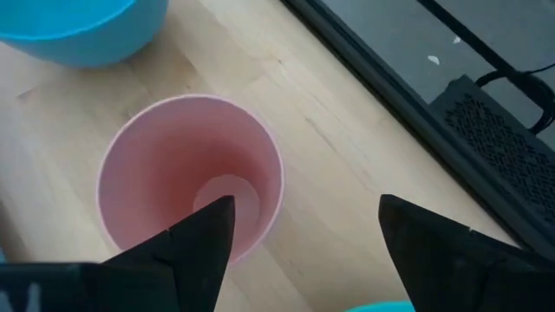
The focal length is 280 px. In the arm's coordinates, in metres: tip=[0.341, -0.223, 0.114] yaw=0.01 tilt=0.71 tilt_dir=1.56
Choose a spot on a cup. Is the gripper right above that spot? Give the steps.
Cup: at (193, 152)
Where the gripper would land: (290, 231)
Gap right in the picture ≈ -0.064 m
Gap up in the picture ≈ 0.043 m
Picture right, in the arm's axes = (cos(yaw), sin(yaw)) = (cos(0.01), sin(0.01)) = (1.000, 0.010)
Picture up, in the arm's axes = (-sin(yaw), cos(yaw)) = (-0.010, 1.000)
Move = gap right · picture right + gap up · picture up = -0.064 · (1.000, 0.010) + 0.043 · (-0.010, 1.000) = (-0.064, 0.042) m
Goal = tip + move = (0.341, -0.223) + (-0.064, 0.042) = (0.277, -0.181) m
Length of the move = √((-0.064)² + 0.042²) = 0.077 m
Lined up (within 0.02 m)? 0.077 ≥ 0.02, so no
